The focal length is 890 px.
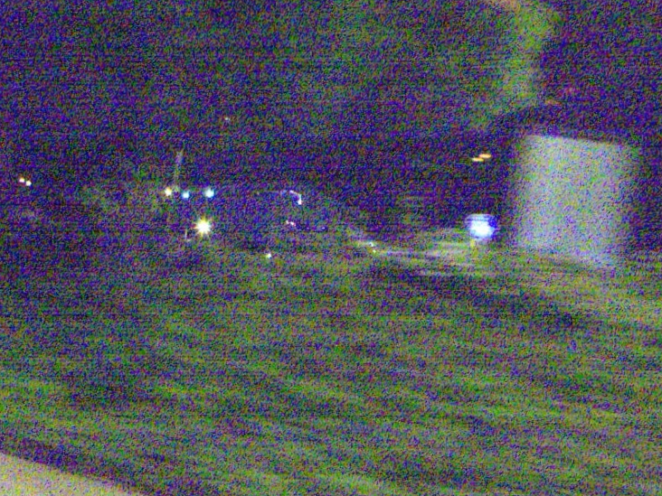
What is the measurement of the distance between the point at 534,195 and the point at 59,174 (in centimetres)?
4541

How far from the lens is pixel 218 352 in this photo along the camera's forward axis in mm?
10204

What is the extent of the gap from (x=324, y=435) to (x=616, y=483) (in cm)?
260

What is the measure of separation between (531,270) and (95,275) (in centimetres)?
630

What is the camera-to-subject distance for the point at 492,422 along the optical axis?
26.9ft

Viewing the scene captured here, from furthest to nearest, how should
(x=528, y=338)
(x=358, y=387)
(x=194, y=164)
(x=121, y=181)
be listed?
(x=121, y=181)
(x=194, y=164)
(x=528, y=338)
(x=358, y=387)

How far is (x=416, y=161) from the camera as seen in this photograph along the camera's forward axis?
1530 cm

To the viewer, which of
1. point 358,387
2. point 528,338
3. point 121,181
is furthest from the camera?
point 121,181

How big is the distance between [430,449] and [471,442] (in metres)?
0.41

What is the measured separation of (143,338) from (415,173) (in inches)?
255

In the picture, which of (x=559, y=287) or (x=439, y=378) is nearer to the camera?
(x=439, y=378)

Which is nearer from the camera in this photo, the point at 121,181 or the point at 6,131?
the point at 121,181

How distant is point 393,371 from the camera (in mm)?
9400

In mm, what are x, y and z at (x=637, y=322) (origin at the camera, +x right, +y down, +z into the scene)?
(3232, 787, 9817)

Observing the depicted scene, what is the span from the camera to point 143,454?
322 inches

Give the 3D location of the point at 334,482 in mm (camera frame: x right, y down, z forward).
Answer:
(21, 1850, 7212)

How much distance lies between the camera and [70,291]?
40.4 feet

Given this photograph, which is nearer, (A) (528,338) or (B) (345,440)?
(B) (345,440)

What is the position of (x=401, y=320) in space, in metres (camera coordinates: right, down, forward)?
(0.84, 0.85, 10.89)

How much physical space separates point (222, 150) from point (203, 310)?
2431 millimetres

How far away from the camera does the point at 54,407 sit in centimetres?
929

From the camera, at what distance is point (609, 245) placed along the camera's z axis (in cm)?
1274

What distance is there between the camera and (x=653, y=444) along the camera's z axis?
7874mm
